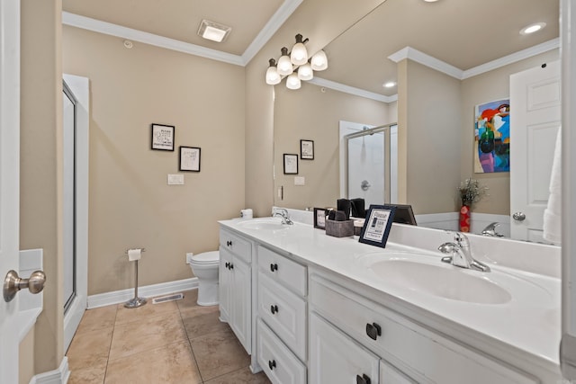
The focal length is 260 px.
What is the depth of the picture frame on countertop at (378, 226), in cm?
131.8
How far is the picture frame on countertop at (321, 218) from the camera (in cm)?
183.8
